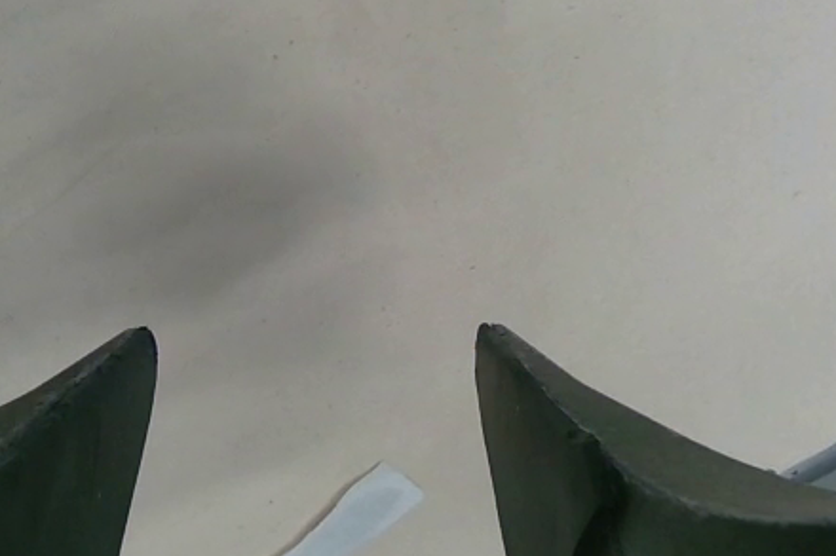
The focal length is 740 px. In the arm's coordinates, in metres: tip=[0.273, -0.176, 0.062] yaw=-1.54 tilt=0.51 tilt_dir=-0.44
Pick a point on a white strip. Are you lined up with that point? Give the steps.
White strip: at (386, 494)
Where the gripper would land: (279, 241)
Error right in the picture: about 0.030 m
Error up in the picture: about -0.091 m
Picture right, in the arm's axes = (cos(yaw), sin(yaw)) = (cos(-1.54), sin(-1.54)) = (0.031, -1.000)
Picture up, in the arm's axes = (-sin(yaw), cos(yaw)) = (1.000, 0.031)
Move = error right * picture right + error up * picture up = 0.030 * (0.031, -1.000) + (-0.091) * (1.000, 0.031) = (-0.090, -0.033) m
Goal = tip + move = (0.273, -0.176) + (-0.090, -0.033) = (0.183, -0.209) m
Length of the move = sqrt((-0.090)^2 + (-0.033)^2) = 0.096 m
Lined up (within 0.02 m)? 0.096 >= 0.02, so no
